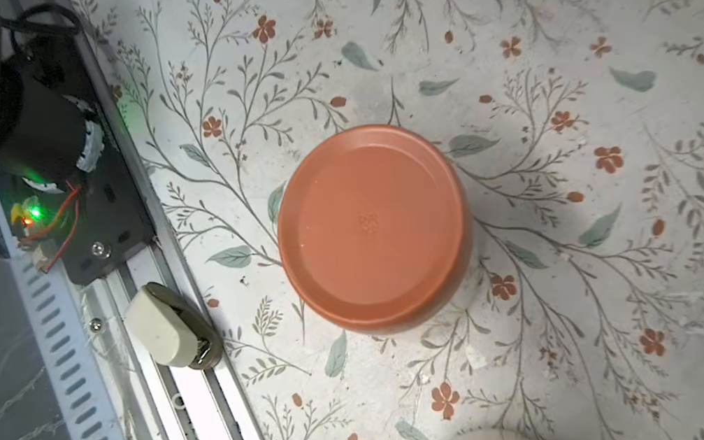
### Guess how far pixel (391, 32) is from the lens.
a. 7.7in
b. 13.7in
b

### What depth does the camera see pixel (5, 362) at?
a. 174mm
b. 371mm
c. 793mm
b

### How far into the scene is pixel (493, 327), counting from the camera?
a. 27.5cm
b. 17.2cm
a

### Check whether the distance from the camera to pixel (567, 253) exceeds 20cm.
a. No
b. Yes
b

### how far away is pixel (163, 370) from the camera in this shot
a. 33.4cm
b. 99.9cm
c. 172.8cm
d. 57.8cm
a

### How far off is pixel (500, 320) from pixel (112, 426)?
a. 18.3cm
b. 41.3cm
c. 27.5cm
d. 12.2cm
c

